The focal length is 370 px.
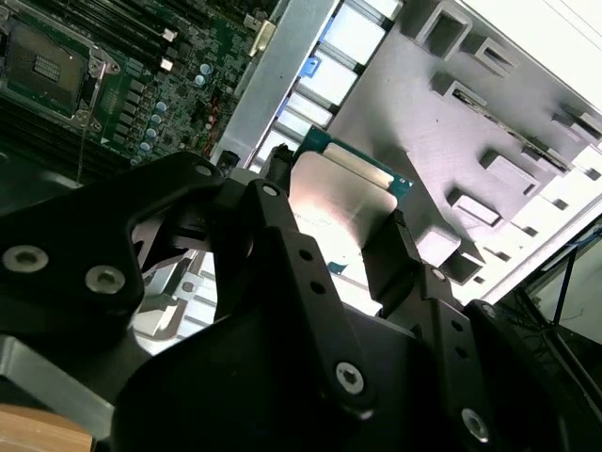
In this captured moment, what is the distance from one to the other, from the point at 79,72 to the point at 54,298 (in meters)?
0.30

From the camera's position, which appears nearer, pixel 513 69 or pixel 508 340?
pixel 508 340

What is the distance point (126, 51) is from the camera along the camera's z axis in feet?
0.94

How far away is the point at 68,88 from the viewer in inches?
11.87

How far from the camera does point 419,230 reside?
0.24 meters

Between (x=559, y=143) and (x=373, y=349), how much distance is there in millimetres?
357

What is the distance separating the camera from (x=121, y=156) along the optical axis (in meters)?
0.33

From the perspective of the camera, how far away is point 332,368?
0.206 feet

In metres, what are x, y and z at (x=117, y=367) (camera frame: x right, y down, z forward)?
(-0.031, 0.025, 0.063)

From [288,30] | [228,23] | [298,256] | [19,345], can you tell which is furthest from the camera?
[228,23]

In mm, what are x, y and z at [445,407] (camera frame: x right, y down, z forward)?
(27, 34, 68)

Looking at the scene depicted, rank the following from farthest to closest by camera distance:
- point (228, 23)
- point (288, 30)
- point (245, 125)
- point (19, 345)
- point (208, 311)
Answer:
point (208, 311), point (228, 23), point (245, 125), point (288, 30), point (19, 345)

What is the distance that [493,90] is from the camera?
1.035 feet

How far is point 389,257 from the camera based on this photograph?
13.9 cm

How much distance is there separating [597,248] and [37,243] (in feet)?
4.96

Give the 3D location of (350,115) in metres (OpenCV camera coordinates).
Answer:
(0.045, -0.096, 0.330)

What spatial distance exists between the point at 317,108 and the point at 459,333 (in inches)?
10.79

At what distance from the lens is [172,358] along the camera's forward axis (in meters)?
0.06

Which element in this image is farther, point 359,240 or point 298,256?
point 359,240

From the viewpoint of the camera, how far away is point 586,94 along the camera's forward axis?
320 mm

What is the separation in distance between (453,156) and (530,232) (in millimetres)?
140

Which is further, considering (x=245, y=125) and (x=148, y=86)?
(x=148, y=86)

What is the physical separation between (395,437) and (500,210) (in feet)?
1.21
